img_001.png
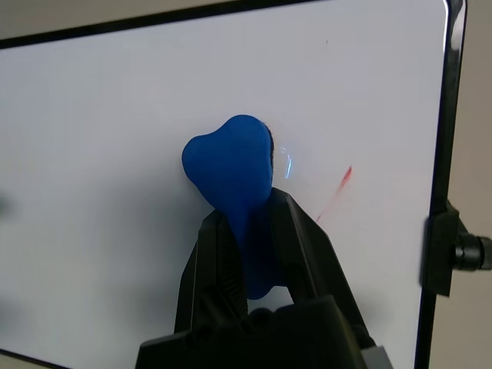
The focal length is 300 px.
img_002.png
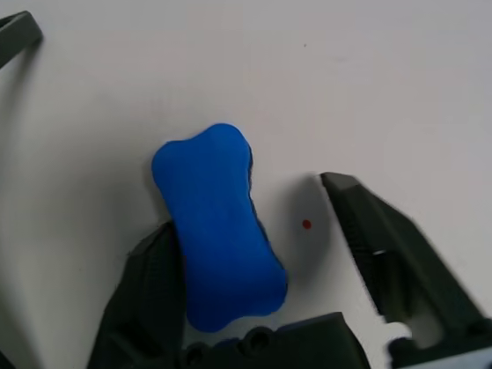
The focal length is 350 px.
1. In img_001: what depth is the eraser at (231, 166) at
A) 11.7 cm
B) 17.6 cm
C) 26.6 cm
A)
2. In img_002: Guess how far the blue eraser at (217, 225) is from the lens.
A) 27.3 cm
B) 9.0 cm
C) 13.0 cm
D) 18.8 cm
C)
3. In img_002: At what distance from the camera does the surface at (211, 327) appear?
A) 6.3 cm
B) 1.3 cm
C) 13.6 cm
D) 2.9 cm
C)
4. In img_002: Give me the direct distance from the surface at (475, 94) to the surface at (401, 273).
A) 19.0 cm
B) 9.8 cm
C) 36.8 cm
B)
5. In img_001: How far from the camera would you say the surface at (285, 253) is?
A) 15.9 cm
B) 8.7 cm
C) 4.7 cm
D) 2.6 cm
B)
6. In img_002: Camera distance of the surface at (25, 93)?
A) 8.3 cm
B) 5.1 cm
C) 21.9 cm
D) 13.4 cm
D)
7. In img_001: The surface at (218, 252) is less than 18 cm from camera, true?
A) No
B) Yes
B)
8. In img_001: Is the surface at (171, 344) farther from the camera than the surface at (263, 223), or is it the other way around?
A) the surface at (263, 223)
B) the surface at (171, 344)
A)
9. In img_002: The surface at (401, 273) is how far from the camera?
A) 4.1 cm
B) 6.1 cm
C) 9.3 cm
C)
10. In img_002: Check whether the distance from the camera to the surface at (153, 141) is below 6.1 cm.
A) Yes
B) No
B)
